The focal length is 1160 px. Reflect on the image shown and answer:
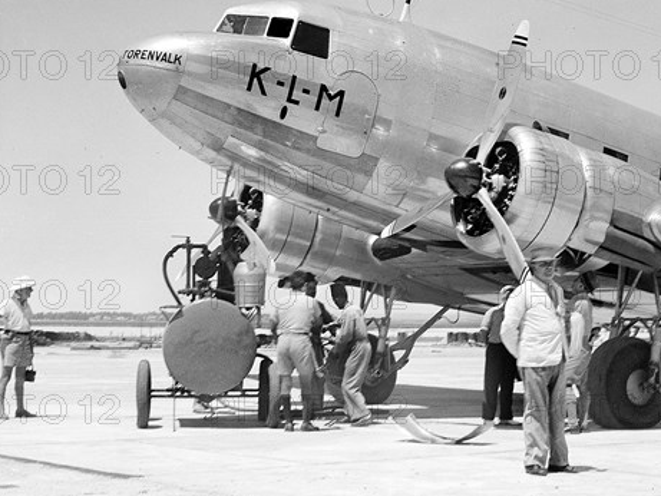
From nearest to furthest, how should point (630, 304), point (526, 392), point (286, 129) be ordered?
1. point (526, 392)
2. point (286, 129)
3. point (630, 304)

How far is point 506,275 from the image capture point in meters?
13.2

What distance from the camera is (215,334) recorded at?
11.6 m

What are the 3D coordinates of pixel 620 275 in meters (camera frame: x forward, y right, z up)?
(12.41, 3.12, -0.30)

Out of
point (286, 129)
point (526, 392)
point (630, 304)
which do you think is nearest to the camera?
point (526, 392)

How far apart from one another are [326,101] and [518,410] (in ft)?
15.9

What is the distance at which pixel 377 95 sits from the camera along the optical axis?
1154 centimetres

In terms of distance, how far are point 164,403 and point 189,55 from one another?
20.6 feet

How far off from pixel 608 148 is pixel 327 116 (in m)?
3.60

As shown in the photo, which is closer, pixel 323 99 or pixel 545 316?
pixel 545 316

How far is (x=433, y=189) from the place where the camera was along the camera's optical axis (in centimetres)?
1213

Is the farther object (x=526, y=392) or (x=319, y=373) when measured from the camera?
(x=319, y=373)

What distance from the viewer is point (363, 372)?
1194 centimetres

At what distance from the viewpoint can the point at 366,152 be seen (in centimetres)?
1162

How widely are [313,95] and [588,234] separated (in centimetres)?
303

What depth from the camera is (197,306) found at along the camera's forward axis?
1176cm

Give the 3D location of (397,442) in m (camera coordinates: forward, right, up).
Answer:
(10.33, 0.60, -1.74)

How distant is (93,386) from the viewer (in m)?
19.5

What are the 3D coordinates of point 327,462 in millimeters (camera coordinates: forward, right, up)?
(8807, -22, -1635)

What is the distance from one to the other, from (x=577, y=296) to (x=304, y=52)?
3.69 meters

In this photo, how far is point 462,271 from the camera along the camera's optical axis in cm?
1405

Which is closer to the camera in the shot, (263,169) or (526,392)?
(526,392)

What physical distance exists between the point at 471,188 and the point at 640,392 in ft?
10.0
